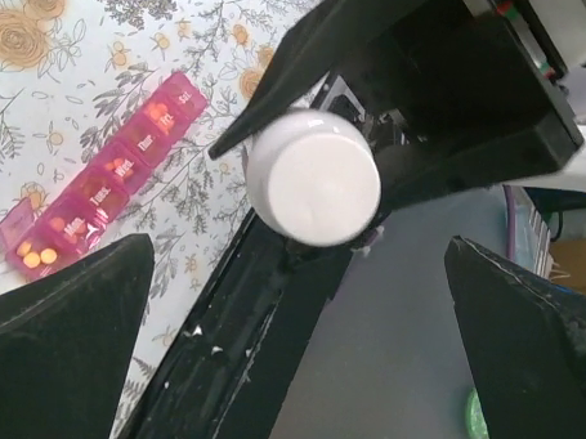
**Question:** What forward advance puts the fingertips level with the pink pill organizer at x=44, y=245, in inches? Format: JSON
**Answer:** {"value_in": 4.2}

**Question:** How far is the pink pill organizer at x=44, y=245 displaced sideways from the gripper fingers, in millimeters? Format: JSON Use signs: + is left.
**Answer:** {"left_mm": 177}

